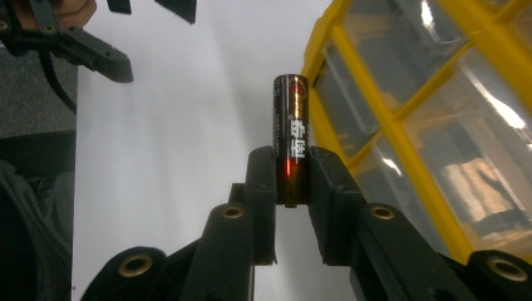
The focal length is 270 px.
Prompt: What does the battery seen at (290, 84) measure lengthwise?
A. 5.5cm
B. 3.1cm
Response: A. 5.5cm

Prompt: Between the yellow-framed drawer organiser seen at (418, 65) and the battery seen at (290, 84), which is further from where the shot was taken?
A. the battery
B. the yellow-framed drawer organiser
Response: B. the yellow-framed drawer organiser

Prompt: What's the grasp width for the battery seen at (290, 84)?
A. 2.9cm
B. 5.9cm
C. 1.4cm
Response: C. 1.4cm

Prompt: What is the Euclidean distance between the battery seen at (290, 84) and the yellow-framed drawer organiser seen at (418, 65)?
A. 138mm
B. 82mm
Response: A. 138mm

